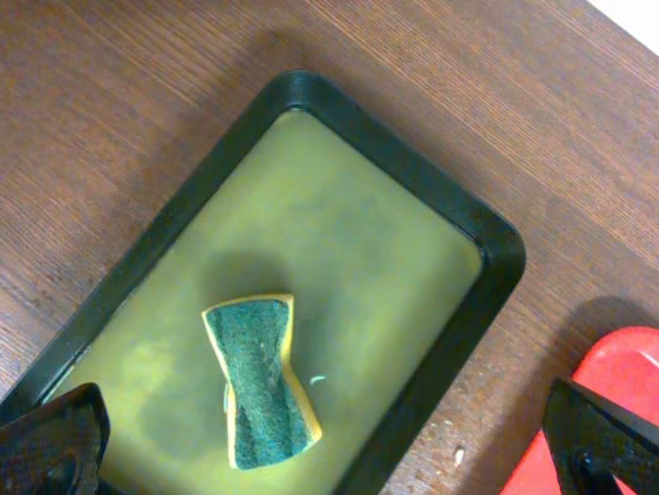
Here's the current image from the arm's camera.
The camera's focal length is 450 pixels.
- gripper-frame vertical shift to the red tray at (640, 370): down 144 millimetres
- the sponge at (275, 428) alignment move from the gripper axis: left 30 millimetres; down 127 millimetres
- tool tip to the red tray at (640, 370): 317 millimetres
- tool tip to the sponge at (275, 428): 170 millimetres
